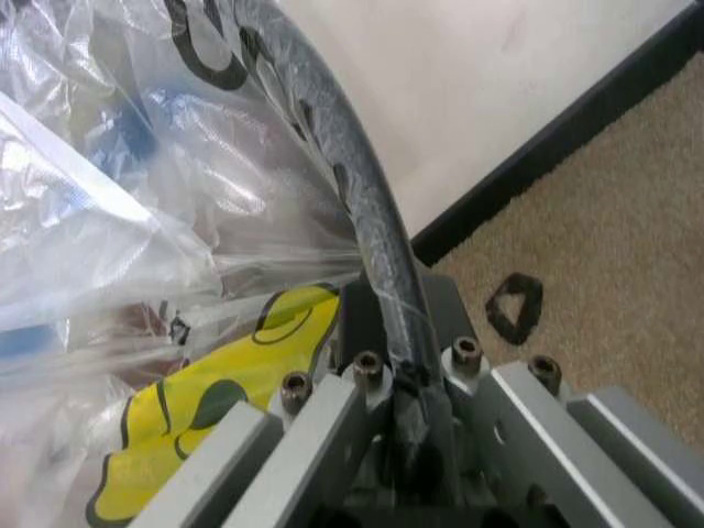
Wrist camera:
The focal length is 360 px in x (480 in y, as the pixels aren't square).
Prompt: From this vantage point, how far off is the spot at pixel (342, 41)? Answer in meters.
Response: 0.336

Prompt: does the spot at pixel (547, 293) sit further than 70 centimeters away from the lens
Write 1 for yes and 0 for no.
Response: 0

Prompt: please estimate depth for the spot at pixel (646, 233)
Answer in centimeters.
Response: 35.7

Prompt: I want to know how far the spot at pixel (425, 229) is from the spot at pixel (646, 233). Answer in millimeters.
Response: 229

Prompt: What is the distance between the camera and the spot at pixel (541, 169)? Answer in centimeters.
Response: 43.9

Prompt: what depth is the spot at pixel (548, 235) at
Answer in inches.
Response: 16.4

